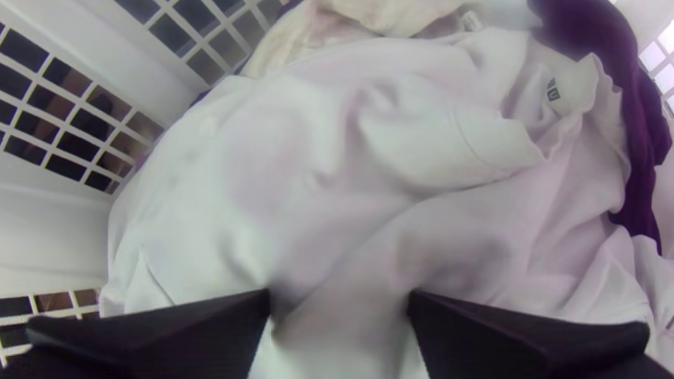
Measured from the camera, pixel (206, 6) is 16.7 centimeters away.
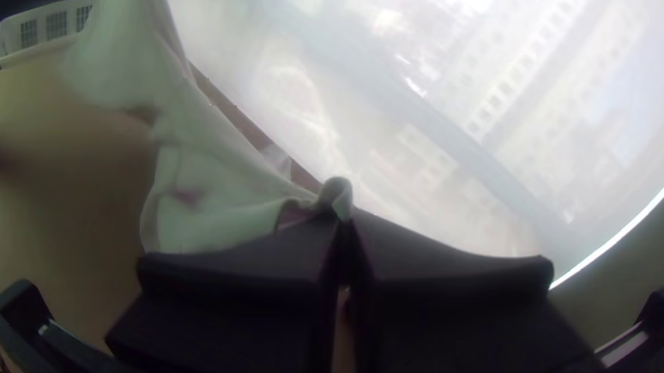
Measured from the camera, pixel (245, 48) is 86.8 centimeters away.
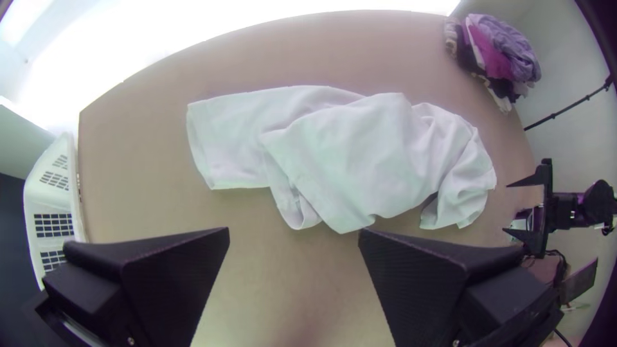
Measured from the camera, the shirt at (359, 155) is 28.0 centimeters away.
